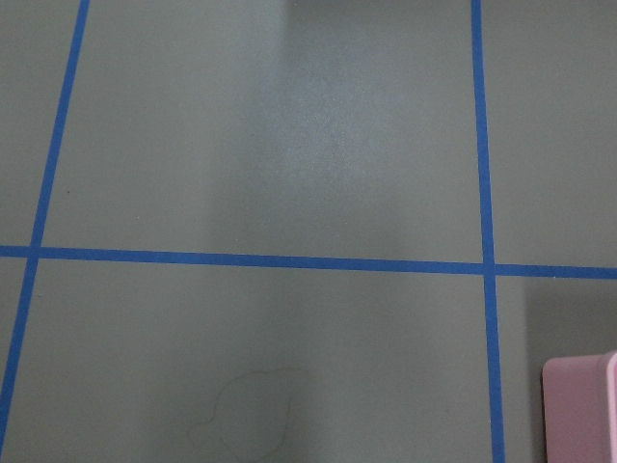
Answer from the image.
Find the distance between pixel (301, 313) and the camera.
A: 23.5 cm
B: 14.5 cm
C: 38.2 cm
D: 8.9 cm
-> C: 38.2 cm
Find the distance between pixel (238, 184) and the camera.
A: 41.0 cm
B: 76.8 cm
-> A: 41.0 cm
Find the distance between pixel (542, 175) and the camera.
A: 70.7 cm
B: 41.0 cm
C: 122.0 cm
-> B: 41.0 cm
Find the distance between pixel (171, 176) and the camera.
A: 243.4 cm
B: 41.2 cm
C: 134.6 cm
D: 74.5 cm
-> B: 41.2 cm
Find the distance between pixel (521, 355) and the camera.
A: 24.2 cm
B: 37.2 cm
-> B: 37.2 cm
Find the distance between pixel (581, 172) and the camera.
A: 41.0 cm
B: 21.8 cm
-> A: 41.0 cm
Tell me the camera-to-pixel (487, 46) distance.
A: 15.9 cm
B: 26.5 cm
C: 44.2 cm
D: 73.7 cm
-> C: 44.2 cm
